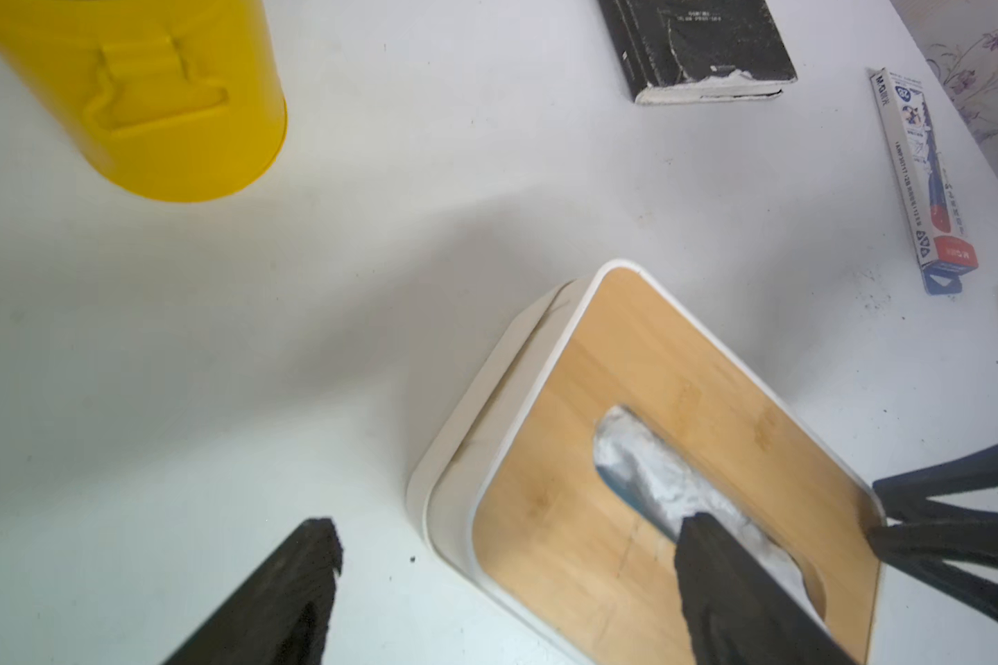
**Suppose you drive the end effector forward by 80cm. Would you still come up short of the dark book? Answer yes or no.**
No

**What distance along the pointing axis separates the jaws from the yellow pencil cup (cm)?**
9.7cm along the approach axis.

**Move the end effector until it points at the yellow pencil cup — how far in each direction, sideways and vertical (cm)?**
Shift it 11.4cm to the left and 7.4cm up.

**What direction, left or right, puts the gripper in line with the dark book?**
Right.

